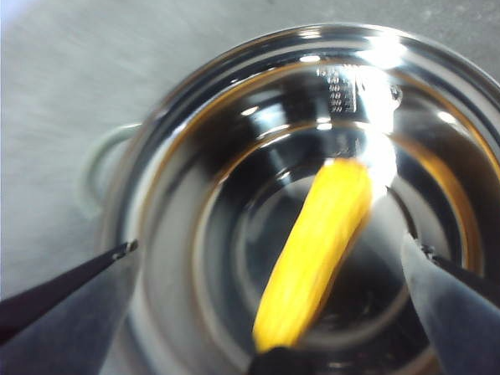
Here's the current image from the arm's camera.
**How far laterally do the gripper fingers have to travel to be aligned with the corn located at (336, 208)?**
3.8cm to the right, roughly.

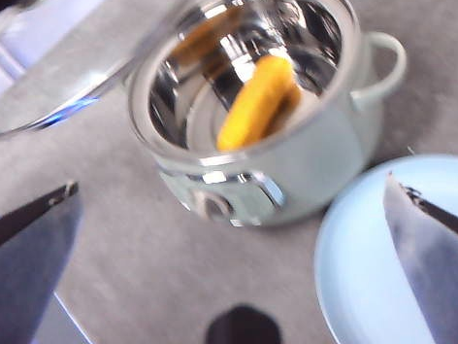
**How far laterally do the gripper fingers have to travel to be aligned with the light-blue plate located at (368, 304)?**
11.0cm to the right, roughly.

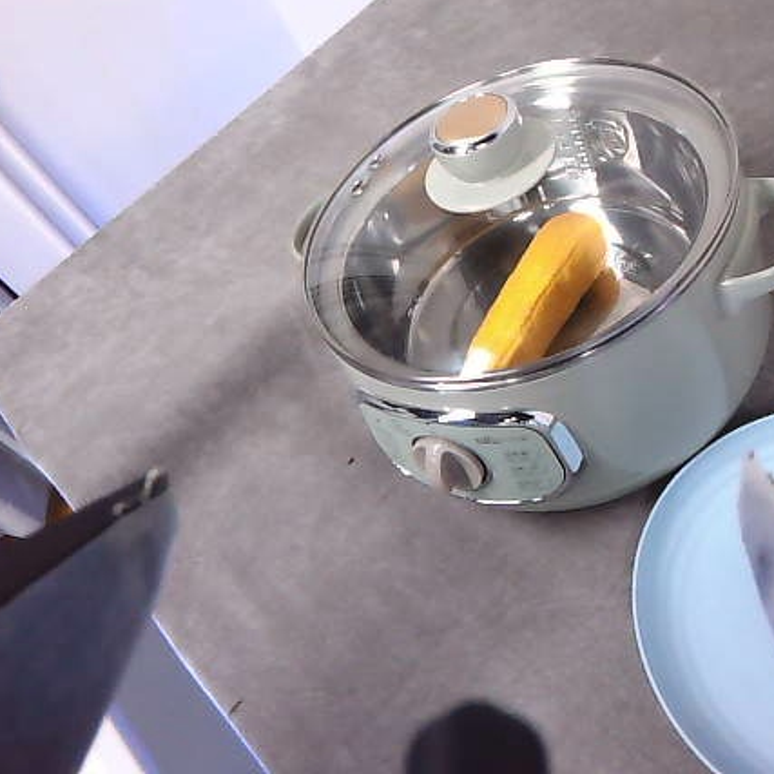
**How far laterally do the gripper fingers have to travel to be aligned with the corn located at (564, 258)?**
5.8cm to the right, roughly.

